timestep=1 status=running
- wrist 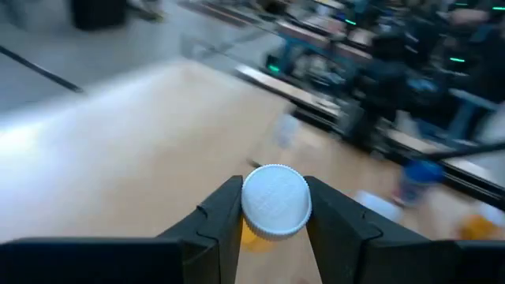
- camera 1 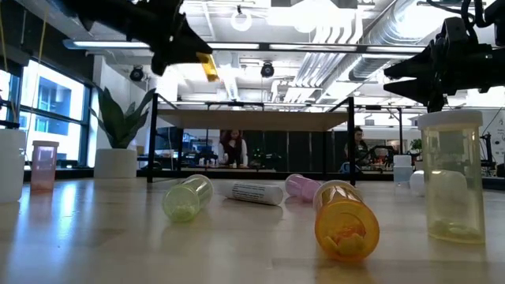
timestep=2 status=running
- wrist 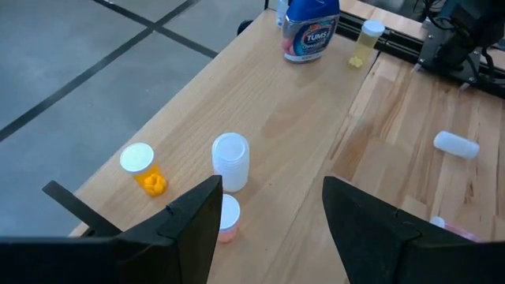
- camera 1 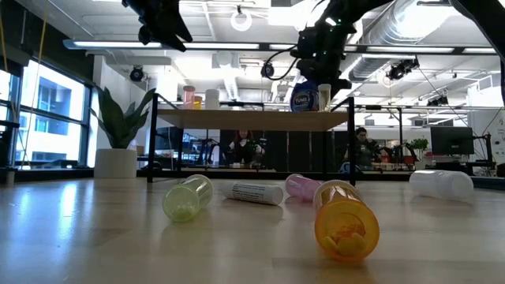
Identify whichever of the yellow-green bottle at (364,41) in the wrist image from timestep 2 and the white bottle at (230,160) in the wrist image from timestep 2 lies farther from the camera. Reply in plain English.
Looks like the yellow-green bottle.
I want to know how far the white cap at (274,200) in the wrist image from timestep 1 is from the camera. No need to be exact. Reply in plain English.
About 4 inches from the camera.
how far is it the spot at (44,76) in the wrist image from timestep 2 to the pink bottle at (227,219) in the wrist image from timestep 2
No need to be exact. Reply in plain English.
Roughly 79 inches in a straight line.
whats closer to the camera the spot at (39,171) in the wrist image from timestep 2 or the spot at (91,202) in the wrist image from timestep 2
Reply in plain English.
the spot at (91,202) in the wrist image from timestep 2
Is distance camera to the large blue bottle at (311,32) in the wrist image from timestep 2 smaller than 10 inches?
nope
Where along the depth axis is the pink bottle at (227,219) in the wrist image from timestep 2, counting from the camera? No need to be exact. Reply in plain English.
7 inches or so.
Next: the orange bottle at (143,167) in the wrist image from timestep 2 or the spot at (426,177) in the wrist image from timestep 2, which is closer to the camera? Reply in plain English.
It looks like the orange bottle at (143,167) in the wrist image from timestep 2 is nearer.
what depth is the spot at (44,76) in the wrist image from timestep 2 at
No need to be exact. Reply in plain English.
I'd estimate 63 inches.
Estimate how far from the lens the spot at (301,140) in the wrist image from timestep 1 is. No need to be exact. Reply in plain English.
About 23 inches from the camera.
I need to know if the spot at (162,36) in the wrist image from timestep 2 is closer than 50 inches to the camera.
nope
